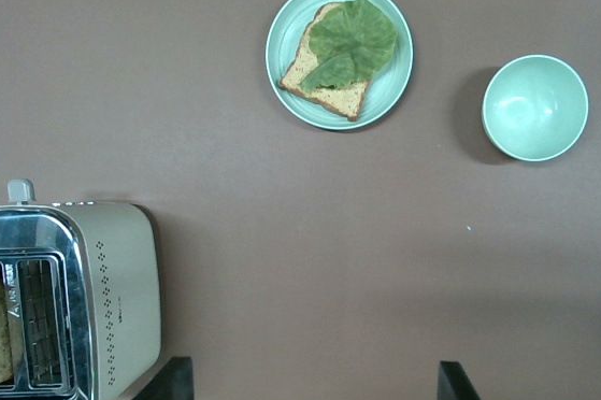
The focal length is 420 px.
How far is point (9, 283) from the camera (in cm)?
43.1
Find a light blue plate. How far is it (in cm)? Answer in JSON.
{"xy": [389, 82], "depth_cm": 57.4}
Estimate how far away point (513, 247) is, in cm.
59.8
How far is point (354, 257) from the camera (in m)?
0.603
